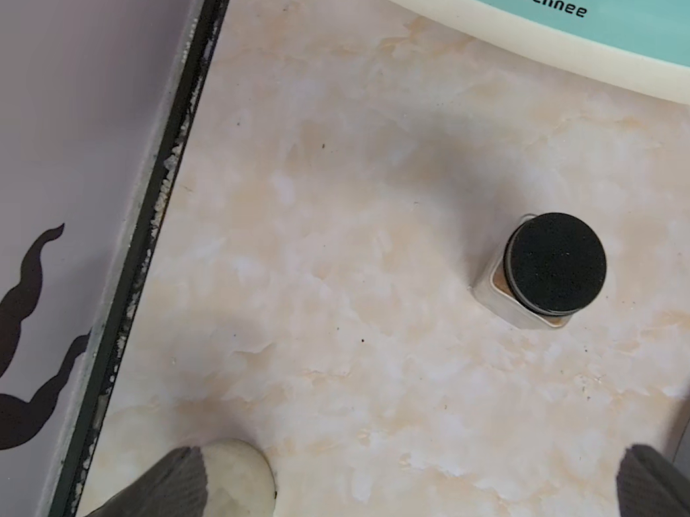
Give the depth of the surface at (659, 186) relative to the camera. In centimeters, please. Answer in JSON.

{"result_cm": 27.4}

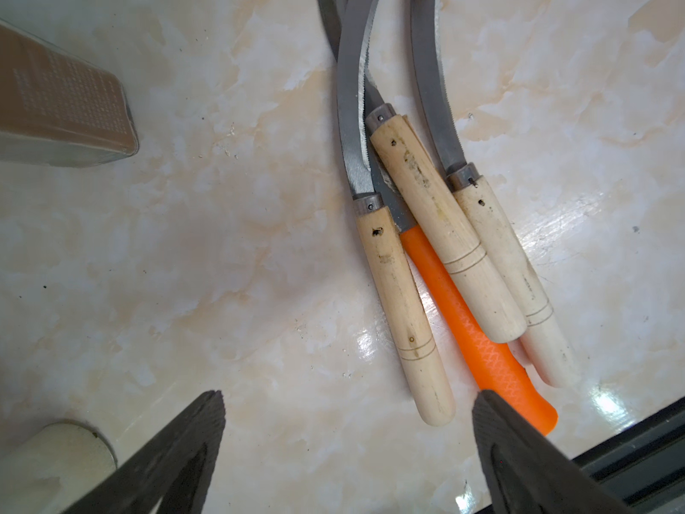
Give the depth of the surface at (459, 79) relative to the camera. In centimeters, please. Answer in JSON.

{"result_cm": 15.8}

